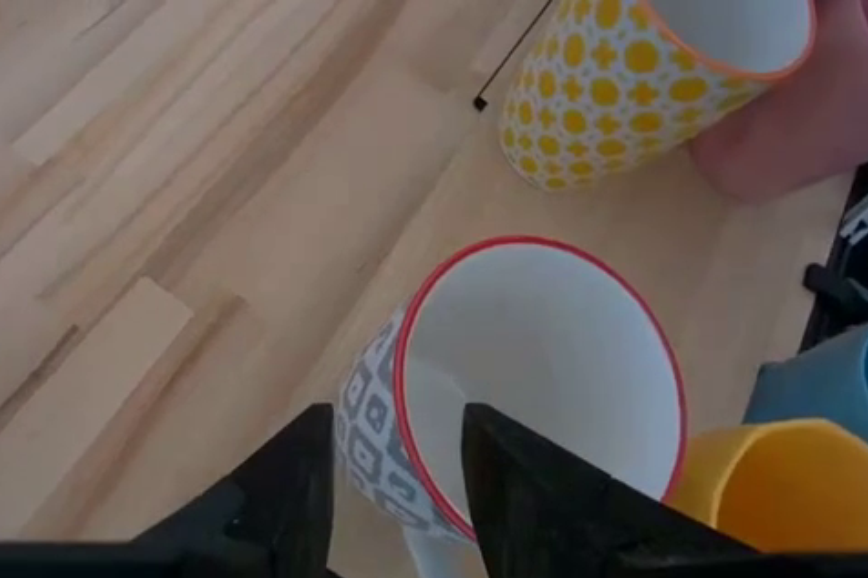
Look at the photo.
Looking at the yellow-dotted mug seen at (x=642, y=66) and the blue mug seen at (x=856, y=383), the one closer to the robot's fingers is the yellow-dotted mug.
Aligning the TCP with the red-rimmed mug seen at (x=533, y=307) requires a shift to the right.
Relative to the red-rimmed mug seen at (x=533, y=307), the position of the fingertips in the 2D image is lower.
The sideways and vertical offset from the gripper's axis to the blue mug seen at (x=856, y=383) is 0.233 m to the right and 0.064 m down.
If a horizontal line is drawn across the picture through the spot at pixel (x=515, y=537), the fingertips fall above it.
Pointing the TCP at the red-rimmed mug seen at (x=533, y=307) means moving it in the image up.
